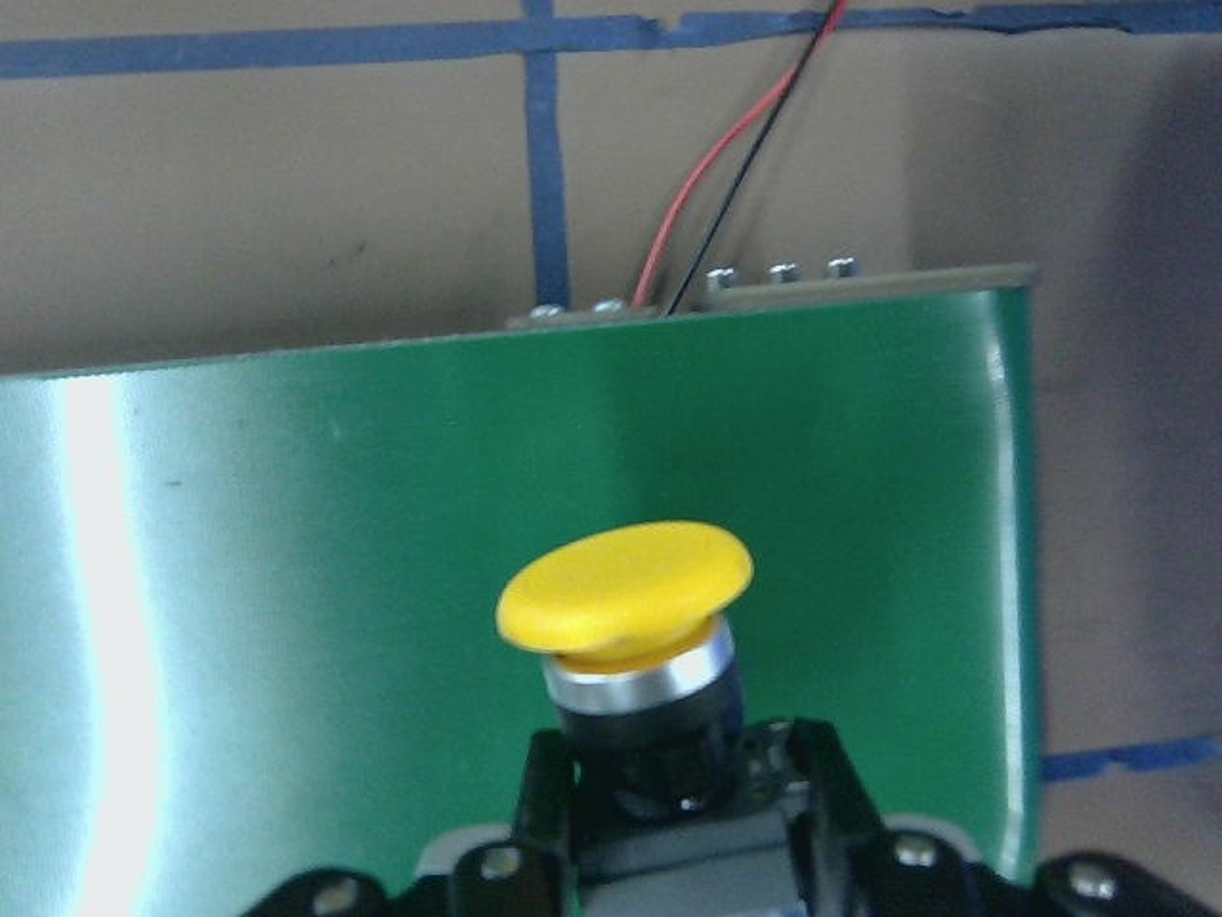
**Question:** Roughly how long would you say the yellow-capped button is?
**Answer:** 4.2 cm

